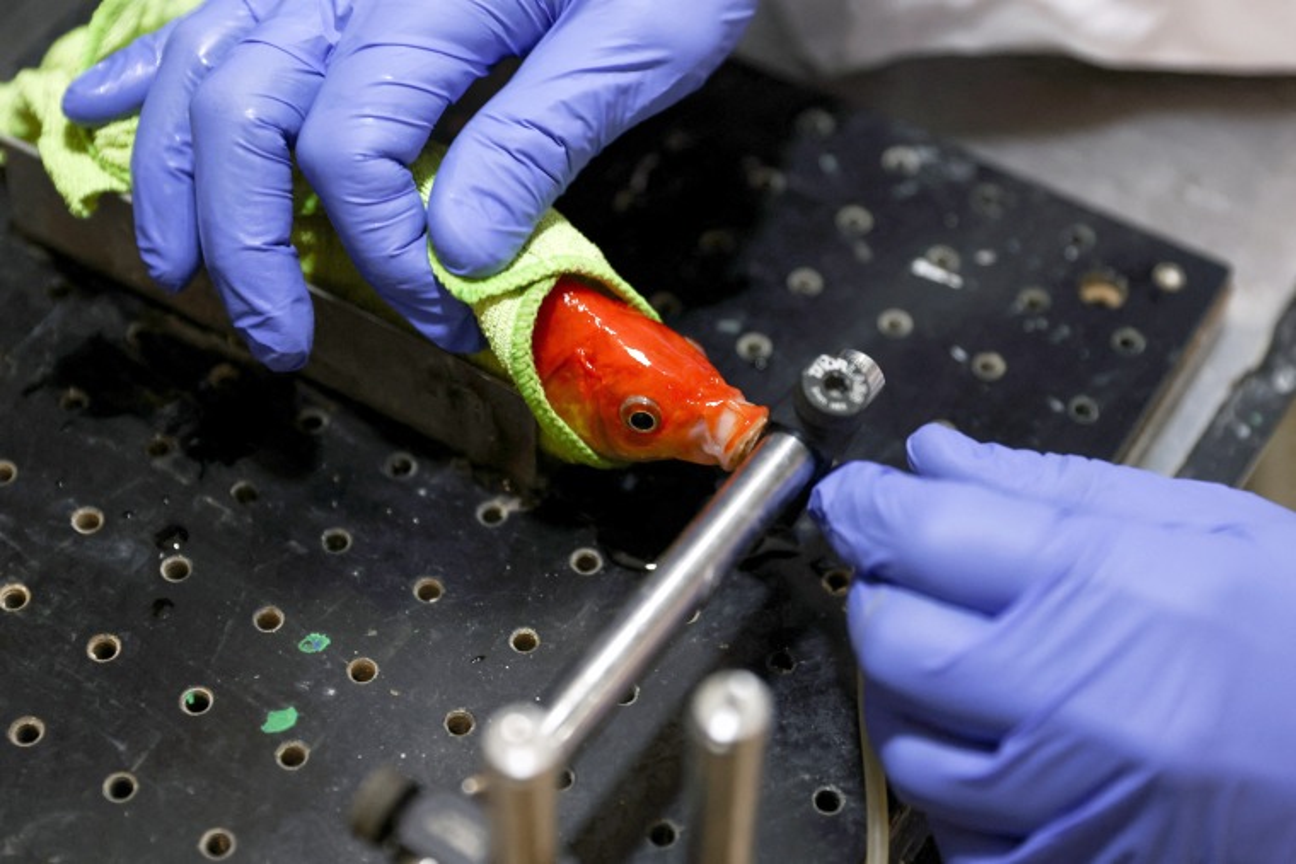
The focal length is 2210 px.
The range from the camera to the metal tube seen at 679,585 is 44.5 cm.
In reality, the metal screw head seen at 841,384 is 1.7 cm wide.
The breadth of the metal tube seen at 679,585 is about 1.1 cm.
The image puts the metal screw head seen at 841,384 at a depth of 46.6 cm.
